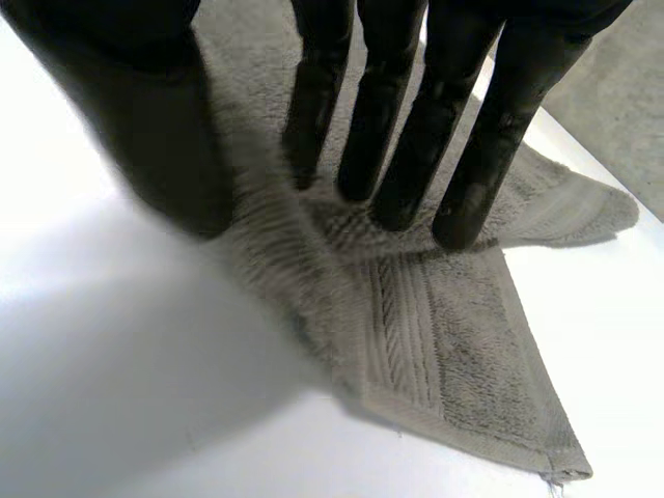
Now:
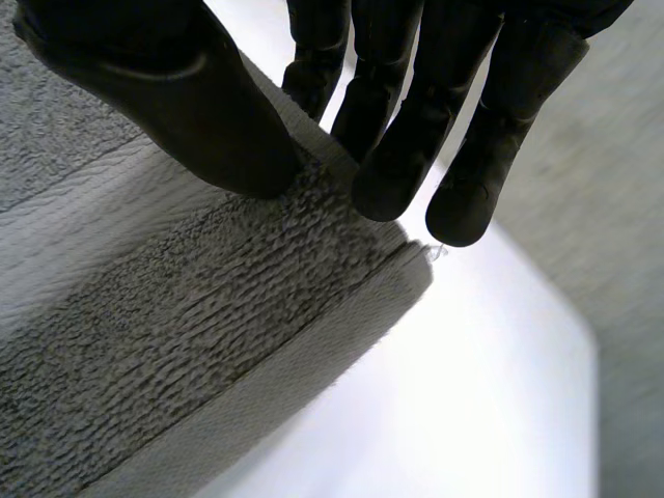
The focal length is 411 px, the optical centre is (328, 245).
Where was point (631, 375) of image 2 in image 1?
out of view
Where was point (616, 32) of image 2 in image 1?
out of view
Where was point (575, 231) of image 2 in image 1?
out of view
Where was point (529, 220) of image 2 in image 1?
out of view
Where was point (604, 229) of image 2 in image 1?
out of view
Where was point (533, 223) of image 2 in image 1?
out of view
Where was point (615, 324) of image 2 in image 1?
out of view
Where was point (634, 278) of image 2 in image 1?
out of view
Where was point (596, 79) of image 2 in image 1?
out of view
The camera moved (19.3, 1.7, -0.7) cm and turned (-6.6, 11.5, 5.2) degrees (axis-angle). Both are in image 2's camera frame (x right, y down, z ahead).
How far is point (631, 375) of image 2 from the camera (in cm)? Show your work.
In image 1: out of view, so can't triangulate
Estimated depth ≈ 60.0 cm
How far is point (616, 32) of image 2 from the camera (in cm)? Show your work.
In image 1: out of view, so can't triangulate
Estimated depth ≈ 48.9 cm
